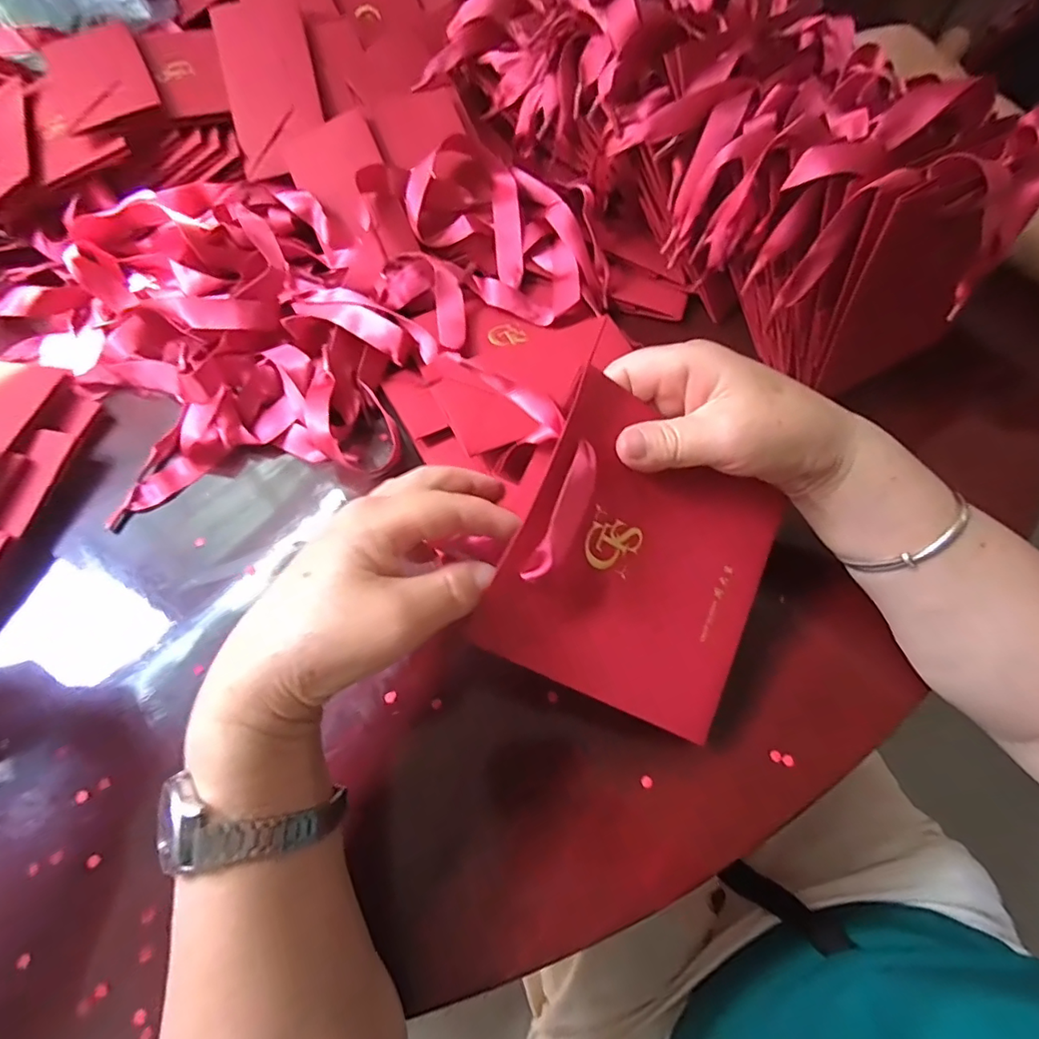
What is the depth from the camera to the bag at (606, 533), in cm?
25.4
